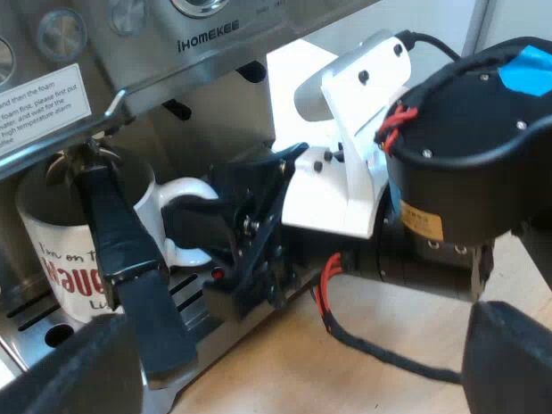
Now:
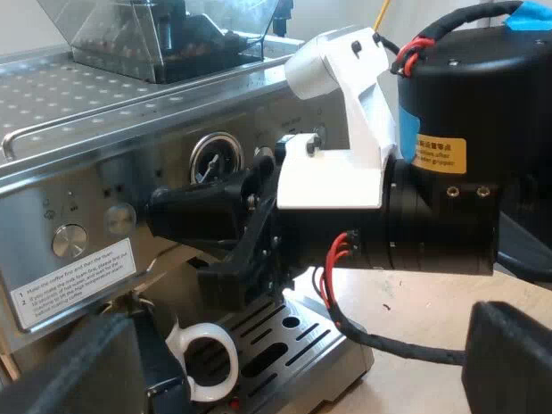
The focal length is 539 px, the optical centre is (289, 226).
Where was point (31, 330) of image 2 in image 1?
out of view
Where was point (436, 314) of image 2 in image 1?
hidden
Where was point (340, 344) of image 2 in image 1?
hidden
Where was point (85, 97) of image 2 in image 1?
out of view
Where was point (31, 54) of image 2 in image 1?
out of view
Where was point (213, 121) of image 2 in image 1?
out of view
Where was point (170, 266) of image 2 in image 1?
[140, 109]
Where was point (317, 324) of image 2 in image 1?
hidden
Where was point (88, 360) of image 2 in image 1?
on the gripper
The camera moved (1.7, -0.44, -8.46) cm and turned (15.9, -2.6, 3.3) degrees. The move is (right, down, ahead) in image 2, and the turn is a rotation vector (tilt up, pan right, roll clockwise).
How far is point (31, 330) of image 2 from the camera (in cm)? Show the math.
Same point in image 1: out of view, so can't triangulate
Estimated depth ~ 29.1 cm
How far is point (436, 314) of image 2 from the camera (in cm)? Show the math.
Same point in image 1: hidden, so can't triangulate
Estimated depth ~ 65.4 cm
